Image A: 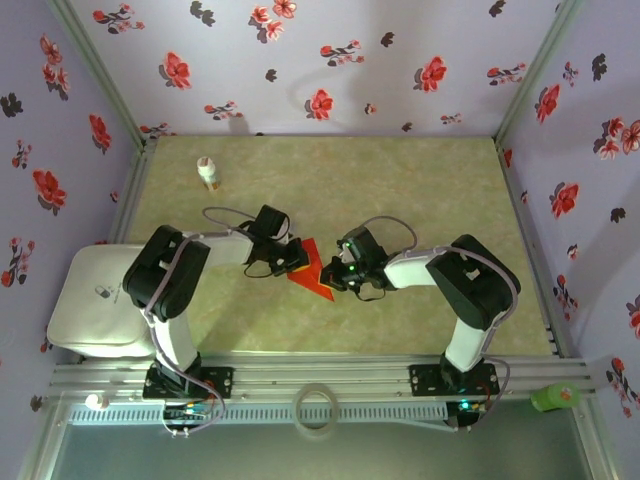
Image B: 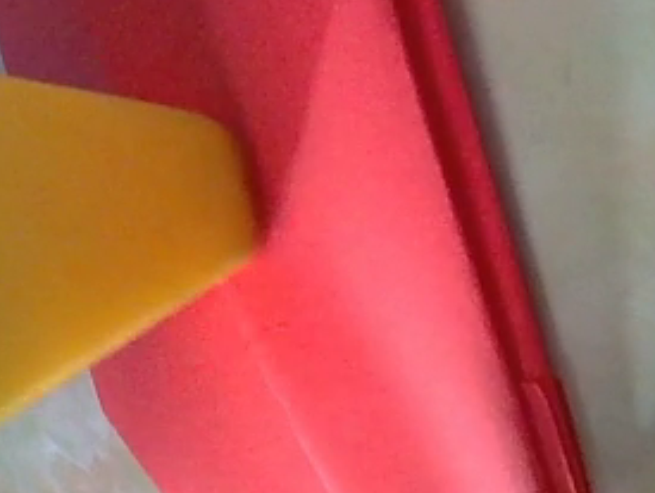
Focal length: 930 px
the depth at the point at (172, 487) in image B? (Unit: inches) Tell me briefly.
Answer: Somewhere near 5.5 inches.
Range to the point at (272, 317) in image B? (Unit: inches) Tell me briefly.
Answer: Around 4.1 inches.
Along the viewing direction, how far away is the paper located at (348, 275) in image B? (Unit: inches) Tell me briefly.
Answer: Somewhere near 3.6 inches.
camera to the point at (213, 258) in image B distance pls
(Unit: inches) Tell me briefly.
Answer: That's 3.8 inches.
